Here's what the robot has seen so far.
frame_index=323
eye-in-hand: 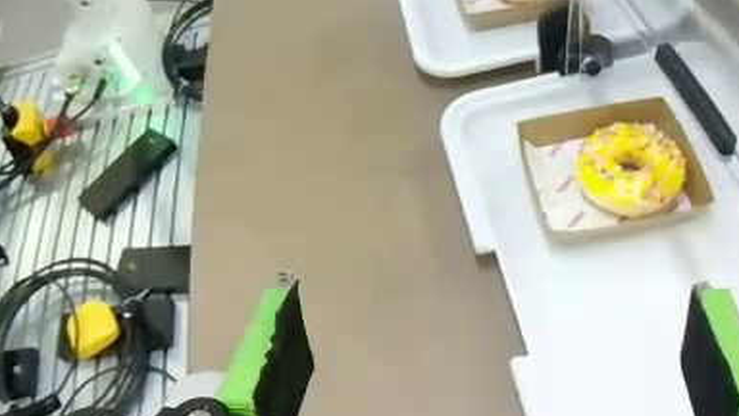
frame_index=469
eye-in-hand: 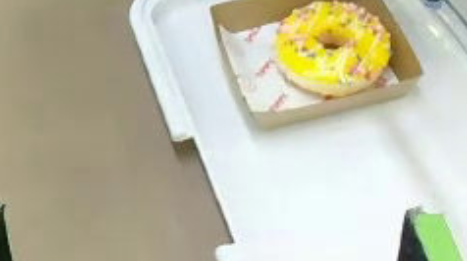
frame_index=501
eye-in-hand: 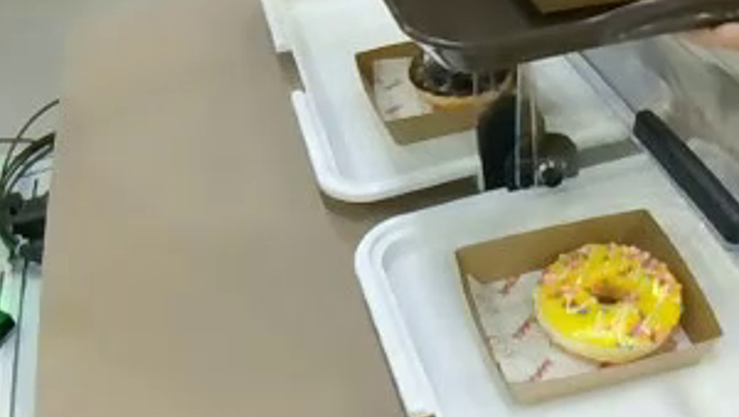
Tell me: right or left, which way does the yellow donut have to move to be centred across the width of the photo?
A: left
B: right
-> A: left
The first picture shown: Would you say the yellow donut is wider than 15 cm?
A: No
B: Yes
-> A: No
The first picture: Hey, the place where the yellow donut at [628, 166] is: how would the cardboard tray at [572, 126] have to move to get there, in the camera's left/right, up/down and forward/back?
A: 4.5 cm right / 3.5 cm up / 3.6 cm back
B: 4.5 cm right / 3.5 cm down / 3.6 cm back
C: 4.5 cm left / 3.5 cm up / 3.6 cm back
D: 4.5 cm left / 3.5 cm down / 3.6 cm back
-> B: 4.5 cm right / 3.5 cm down / 3.6 cm back
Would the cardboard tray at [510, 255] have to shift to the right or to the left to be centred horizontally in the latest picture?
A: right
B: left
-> B: left
